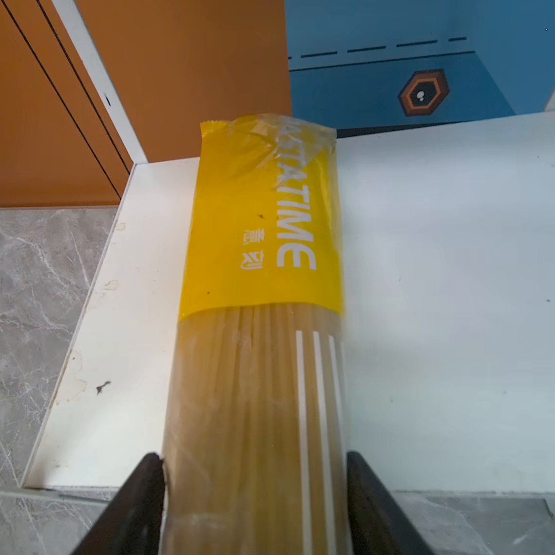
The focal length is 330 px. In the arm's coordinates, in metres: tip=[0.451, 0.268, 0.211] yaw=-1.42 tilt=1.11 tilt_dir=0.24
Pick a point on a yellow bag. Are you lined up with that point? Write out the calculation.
Yellow bag: pixel (256, 241)
Spot straight below the gripper: (253, 468)
Offset right in the picture ≈ 0.002 m
Offset up in the picture ≈ 0.081 m
Picture right, in the arm's axes = (cos(yaw), sin(yaw)) = (cos(-1.42), sin(-1.42)) = (0.150, -0.989)
Picture up, in the arm's axes = (-sin(yaw), cos(yaw)) = (0.989, 0.150)
Move = offset right × picture right + offset up × picture up = 0.002 × (0.150, -0.989) + 0.081 × (0.989, 0.150) = (0.080, 0.010) m
New position = tip + move = (0.451, 0.268) + (0.080, 0.010) = (0.531, 0.278) m
Distance to move = √(0.080² + 0.010²) = 0.081 m
Lined up (within 0.02 m)? 0.081 ≥ 0.02, so no
